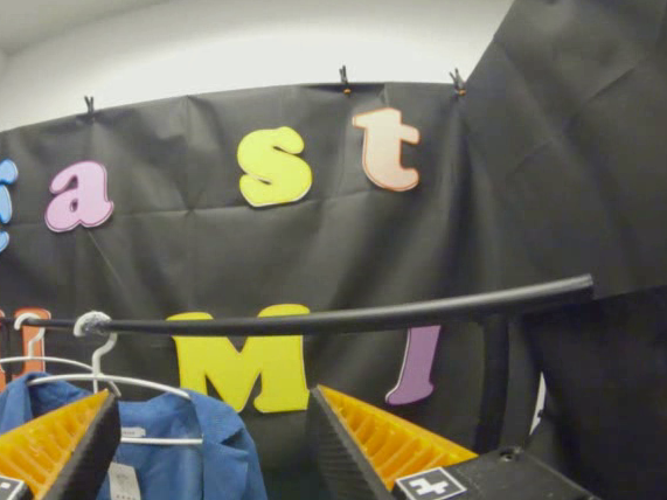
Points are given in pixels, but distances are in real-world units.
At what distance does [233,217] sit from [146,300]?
0.31m

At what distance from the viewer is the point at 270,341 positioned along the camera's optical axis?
2.726 ft

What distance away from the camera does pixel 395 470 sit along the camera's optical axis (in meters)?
0.10

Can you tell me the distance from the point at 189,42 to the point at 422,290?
178.5 centimetres

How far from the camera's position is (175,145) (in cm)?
91.8

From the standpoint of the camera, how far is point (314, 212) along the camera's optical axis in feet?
3.05

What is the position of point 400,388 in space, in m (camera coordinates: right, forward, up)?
(0.187, 0.870, -0.378)

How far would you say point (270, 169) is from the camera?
936mm

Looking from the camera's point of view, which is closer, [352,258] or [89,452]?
[89,452]

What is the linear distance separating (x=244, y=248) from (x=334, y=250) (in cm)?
21.6

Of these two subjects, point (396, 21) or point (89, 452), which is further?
point (396, 21)

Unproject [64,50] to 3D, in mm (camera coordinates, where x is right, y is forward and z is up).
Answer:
(-1540, 1579, 1468)

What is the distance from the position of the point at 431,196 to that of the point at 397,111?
1.022 ft

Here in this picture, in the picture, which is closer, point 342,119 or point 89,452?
point 89,452

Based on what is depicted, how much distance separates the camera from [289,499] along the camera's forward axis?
0.75m

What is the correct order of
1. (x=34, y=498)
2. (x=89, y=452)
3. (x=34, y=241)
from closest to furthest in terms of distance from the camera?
(x=34, y=498), (x=89, y=452), (x=34, y=241)

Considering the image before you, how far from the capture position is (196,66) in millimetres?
1565

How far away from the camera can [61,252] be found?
0.76 meters

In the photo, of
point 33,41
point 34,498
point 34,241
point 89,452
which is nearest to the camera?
point 34,498

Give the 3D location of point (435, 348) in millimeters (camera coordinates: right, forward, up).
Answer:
(274, 912, -276)

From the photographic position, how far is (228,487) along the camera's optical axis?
1.044 feet

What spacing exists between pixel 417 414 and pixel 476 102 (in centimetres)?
101.1

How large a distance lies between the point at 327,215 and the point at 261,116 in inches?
14.81
